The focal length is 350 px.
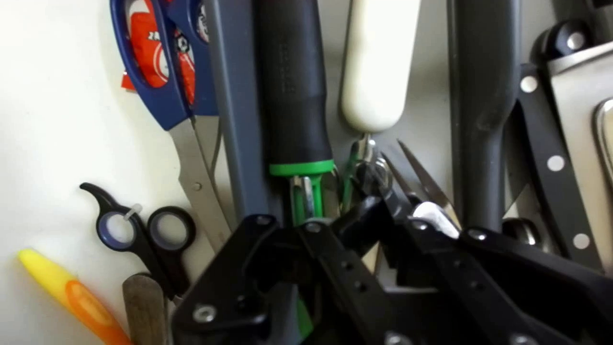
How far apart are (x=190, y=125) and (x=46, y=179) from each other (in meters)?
0.107

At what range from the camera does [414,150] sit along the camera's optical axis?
0.613 feet

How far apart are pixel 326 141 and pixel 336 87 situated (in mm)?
33

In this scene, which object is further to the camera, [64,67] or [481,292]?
[64,67]

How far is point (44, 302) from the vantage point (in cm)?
23.6

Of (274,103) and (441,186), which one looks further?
(441,186)

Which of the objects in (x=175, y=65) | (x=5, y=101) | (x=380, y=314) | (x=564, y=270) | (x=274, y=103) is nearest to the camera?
(x=380, y=314)

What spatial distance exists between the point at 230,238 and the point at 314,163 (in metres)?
0.057

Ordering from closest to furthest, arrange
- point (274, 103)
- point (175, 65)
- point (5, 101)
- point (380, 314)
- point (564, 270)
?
1. point (380, 314)
2. point (564, 270)
3. point (274, 103)
4. point (175, 65)
5. point (5, 101)

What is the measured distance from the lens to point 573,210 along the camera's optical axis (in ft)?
0.542

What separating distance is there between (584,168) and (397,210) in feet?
0.304

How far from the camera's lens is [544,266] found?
112 mm

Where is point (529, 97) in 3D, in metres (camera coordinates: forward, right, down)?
(0.163, 0.102, -0.035)

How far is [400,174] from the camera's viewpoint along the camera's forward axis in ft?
0.571

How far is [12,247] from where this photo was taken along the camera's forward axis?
229 millimetres

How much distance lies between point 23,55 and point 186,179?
11.8 centimetres

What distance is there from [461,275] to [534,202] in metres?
0.107

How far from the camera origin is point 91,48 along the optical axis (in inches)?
7.67

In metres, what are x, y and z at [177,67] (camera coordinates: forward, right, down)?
(0.184, -0.069, -0.055)

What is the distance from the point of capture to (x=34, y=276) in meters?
0.219

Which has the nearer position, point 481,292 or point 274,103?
point 481,292

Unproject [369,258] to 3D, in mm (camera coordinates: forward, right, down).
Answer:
(188, 32, 45)

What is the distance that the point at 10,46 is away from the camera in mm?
199
